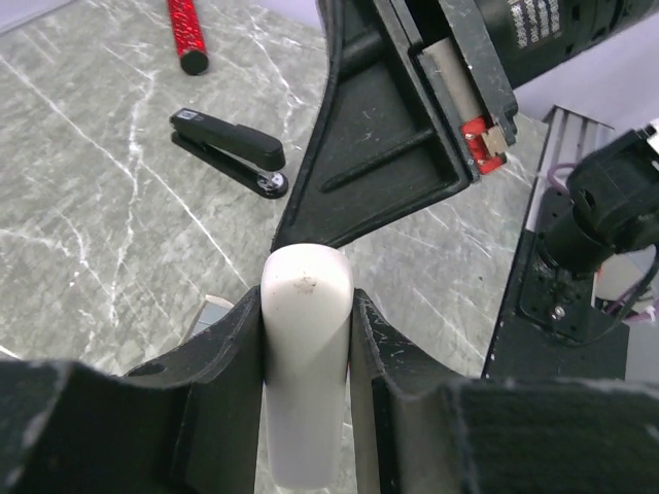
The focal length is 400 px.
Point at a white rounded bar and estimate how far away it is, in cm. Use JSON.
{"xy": [307, 290], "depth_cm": 11.2}
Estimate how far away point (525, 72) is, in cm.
15.4
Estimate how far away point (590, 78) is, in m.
0.566
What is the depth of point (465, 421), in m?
0.037
